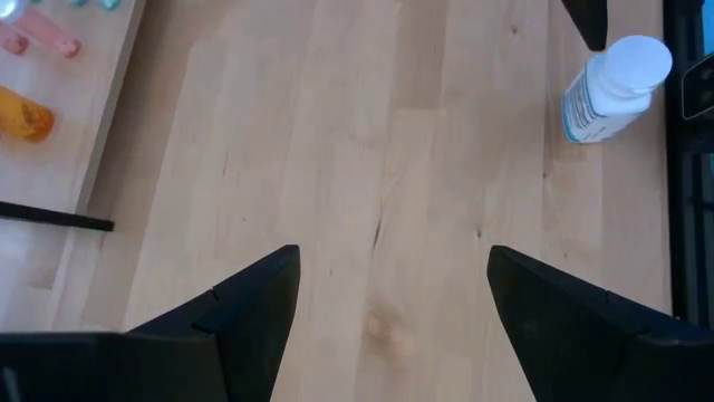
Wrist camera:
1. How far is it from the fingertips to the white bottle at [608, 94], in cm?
23.1
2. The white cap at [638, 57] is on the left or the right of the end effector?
right
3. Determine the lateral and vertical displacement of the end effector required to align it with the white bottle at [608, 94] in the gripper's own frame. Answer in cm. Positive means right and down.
[16.0, -4.3]
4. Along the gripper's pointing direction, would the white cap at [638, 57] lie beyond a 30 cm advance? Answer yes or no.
no
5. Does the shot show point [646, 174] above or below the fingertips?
above
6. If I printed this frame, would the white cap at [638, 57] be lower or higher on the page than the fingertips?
higher
